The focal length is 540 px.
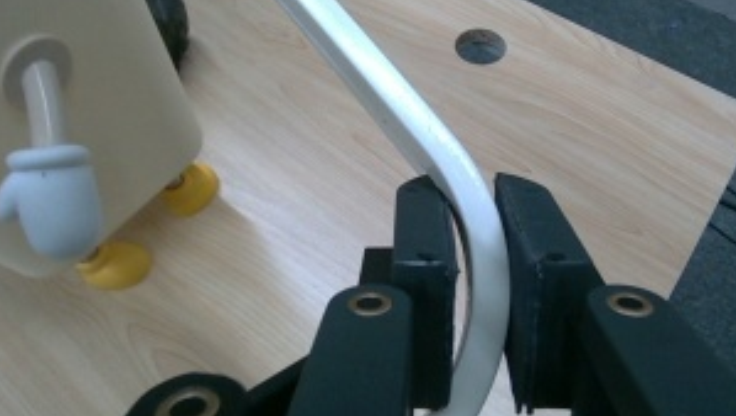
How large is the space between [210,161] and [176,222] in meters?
0.061

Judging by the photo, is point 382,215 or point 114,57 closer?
point 114,57

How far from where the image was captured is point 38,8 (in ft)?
0.776

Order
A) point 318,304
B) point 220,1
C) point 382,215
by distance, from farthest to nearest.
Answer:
point 220,1, point 382,215, point 318,304

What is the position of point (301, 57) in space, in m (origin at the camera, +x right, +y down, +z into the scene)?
(-0.062, -0.144, 0.516)

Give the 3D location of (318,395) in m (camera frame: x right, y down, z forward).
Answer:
(-0.005, 0.019, 0.056)

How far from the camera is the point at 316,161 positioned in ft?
1.493

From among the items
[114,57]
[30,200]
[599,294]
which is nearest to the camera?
[599,294]

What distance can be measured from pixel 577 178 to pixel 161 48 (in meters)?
0.317

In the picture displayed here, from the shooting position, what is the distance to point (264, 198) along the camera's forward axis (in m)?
0.441

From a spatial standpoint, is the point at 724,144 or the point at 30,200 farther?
the point at 724,144

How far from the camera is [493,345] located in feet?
0.280

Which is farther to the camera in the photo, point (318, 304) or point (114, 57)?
point (318, 304)

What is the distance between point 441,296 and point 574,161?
39.6 cm

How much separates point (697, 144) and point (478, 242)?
1.437 feet

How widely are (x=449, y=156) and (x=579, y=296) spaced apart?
1.24 inches

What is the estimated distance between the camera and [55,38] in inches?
9.77

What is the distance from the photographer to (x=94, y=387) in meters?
0.381

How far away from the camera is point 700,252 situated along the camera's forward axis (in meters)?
1.017

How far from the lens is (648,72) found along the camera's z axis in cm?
47.3

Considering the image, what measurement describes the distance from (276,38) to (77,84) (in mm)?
286

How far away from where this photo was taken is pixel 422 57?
504mm

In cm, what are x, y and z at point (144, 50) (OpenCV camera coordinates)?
(-12.0, -8.5, 29.8)
